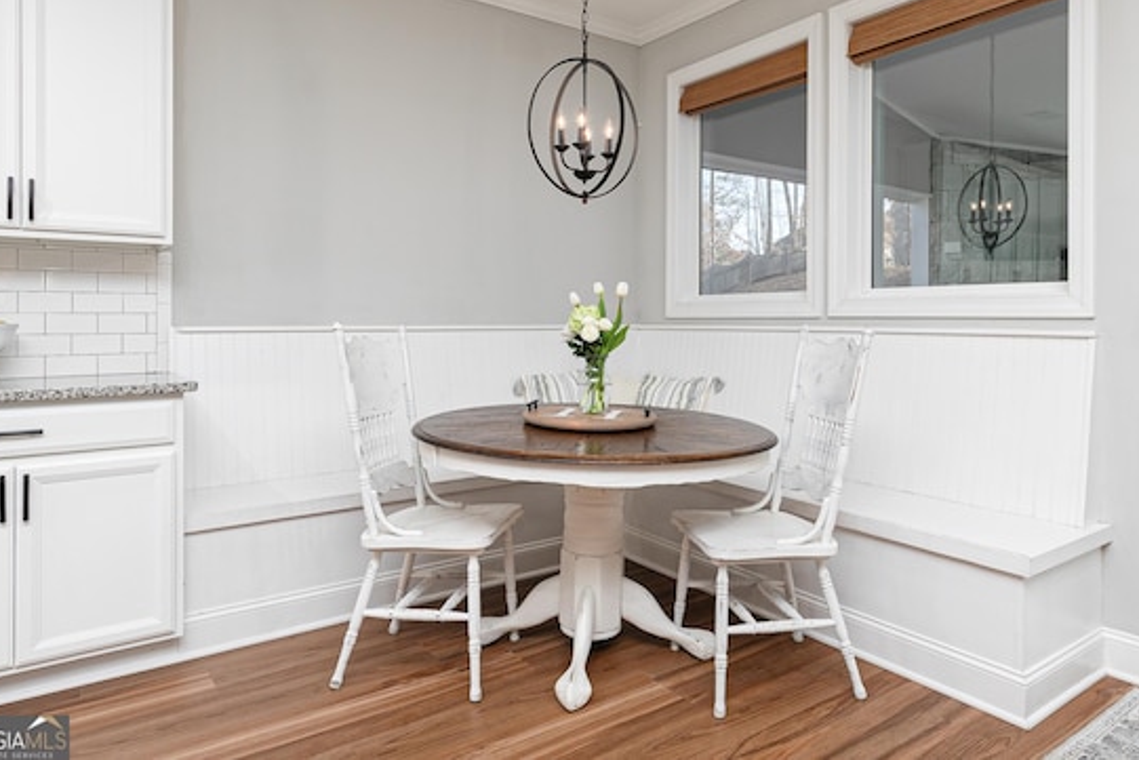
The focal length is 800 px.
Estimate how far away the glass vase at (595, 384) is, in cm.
267.0
